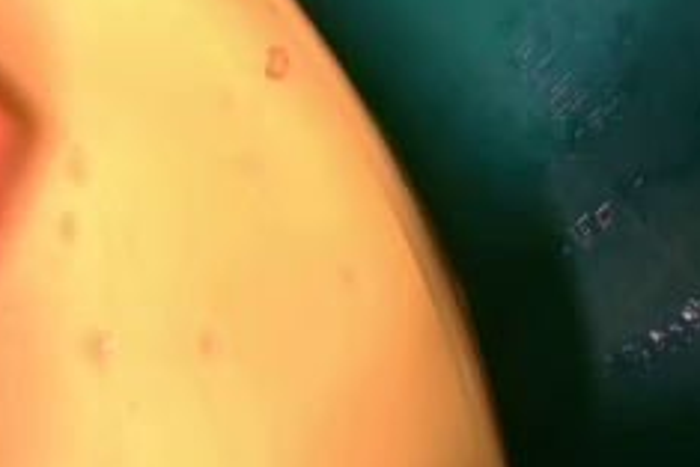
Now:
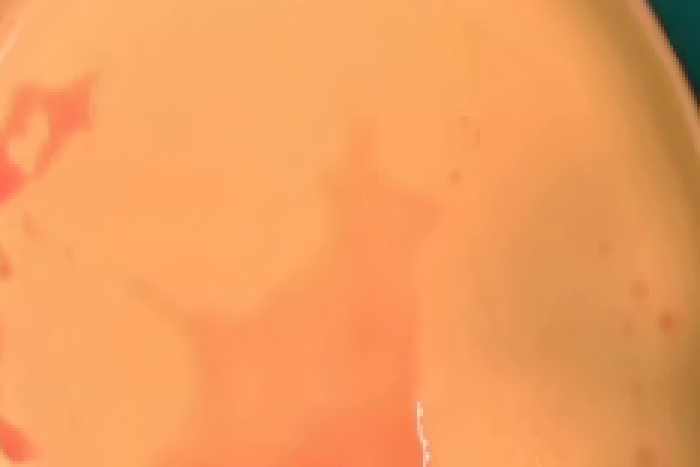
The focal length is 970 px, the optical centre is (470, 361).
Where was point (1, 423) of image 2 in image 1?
out of view
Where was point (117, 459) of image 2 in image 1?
out of view
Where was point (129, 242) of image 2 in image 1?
out of view
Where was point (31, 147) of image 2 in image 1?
out of view
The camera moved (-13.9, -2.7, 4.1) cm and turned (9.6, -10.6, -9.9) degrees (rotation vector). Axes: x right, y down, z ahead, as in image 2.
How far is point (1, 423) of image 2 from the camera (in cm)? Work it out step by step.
Same point in image 1: out of view, so can't triangulate
Depth by eye ≈ 20.1 cm
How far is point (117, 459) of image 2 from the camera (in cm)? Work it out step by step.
Same point in image 1: out of view, so can't triangulate
Depth by eye ≈ 18.5 cm
